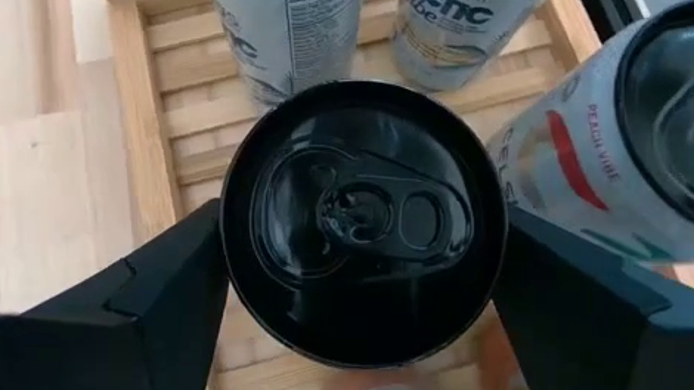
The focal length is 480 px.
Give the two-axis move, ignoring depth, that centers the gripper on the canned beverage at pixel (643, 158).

Correction is 57 mm right and 16 mm up.

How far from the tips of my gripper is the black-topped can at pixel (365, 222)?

I estimate 14 mm.

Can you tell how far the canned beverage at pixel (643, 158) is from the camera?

Its depth is about 99 mm.

